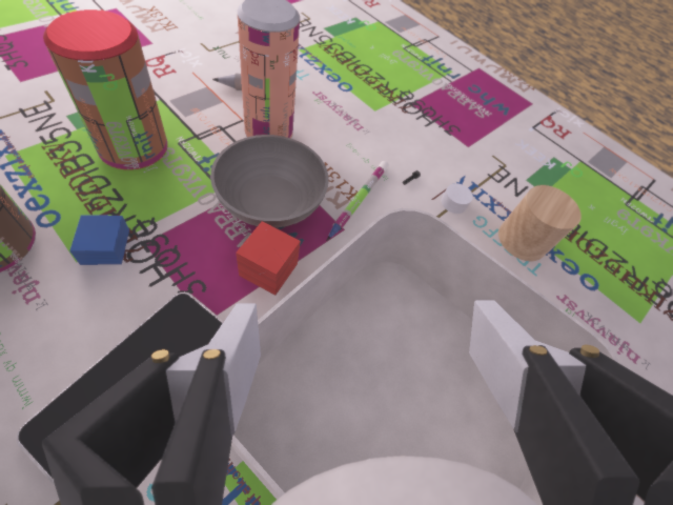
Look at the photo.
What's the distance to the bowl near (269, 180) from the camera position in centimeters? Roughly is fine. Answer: 41
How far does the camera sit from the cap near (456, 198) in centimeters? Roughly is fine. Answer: 41
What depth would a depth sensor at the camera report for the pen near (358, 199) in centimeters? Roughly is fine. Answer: 40
